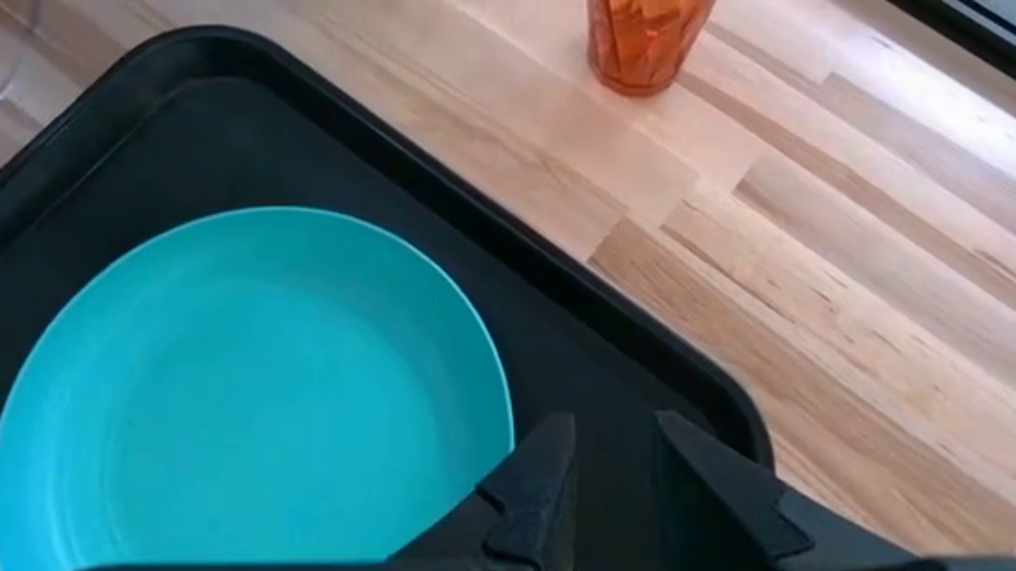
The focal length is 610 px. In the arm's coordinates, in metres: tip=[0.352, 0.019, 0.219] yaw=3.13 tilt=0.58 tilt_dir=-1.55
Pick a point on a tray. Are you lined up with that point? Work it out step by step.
Tray: at (210, 128)
Where the gripper would land: (591, 458)
Error right in the image ≈ -0.232 m
Error up in the image ≈ 0.197 m
Image right, in the arm's axes = (cos(yaw), sin(yaw)) = (cos(3.13), sin(3.13)) = (-1.000, 0.012)
Image up, in the arm's axes = (-sin(yaw), cos(yaw)) = (-0.012, -1.000)
Move = error right * image right + error up * image up = -0.232 * (-1.000, 0.012) + 0.197 * (-0.012, -1.000) = (0.230, -0.200) m
Target = tip + move = (0.352, 0.019) + (0.230, -0.200) = (0.582, -0.181) m
Length of the move = sqrt(0.230^2 + (-0.200)^2) = 0.305 m
Lined up (within 0.02 m)? 0.305 >= 0.02, so no
